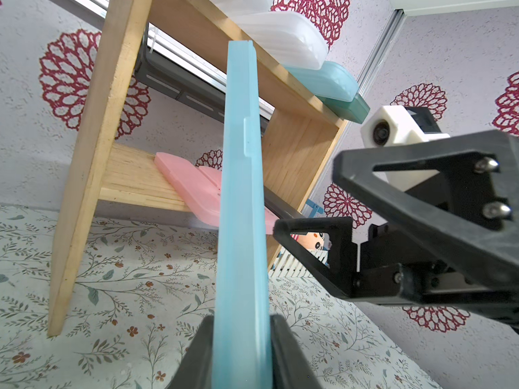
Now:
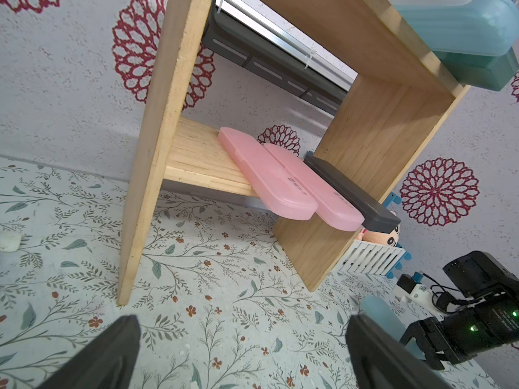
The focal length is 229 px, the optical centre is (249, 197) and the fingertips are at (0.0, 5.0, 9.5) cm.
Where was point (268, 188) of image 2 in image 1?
[198, 202]
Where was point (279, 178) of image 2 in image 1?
[209, 194]
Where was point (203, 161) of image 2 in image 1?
[139, 182]
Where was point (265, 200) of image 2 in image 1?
[197, 213]
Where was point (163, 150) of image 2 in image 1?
[97, 173]
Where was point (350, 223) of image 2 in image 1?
[271, 228]
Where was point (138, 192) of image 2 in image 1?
[71, 215]
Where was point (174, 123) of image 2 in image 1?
[108, 148]
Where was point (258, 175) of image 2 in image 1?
[190, 192]
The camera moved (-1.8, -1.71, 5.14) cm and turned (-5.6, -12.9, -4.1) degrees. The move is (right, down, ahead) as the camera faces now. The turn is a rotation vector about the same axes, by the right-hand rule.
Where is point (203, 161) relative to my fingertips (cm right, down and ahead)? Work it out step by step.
In image 1: (139, 182)
Lens distortion: small
With the camera's turn undone = (139, 182) rotated by (5.6, 12.9, 4.1) degrees = (198, 156)
Disparity in x = 198 - 203 = -5 px, too small to triangulate
Estimated depth ≈ 28.5 cm
Right of the camera ≈ -5.7 cm
Down from the camera ≈ -4.2 cm
From the fingertips = (right, down, depth) - fingertips = (-5.7, -4.2, 28.5) - (0.0, 5.0, 9.5) = (-5.7, -9.2, 19.0) cm
If I closed now, would that point be between the fingertips? no
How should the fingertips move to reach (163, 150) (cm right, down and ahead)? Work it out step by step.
In image 1: (97, 173)
Lens distortion: small
With the camera's turn undone = (97, 173) rotated by (5.6, 12.9, 4.1) degrees = (163, 146)
Disparity in y = 146 - 150 = -4 px, too small to triangulate
Estimated depth ≈ 21.9 cm
Right of the camera ≈ -8.2 cm
Down from the camera ≈ -4.2 cm
From the fingertips = (right, down, depth) - fingertips = (-8.2, -4.2, 21.9) - (0.0, 5.0, 9.5) = (-8.2, -9.2, 12.4) cm
If I closed now, would that point be between the fingertips? no
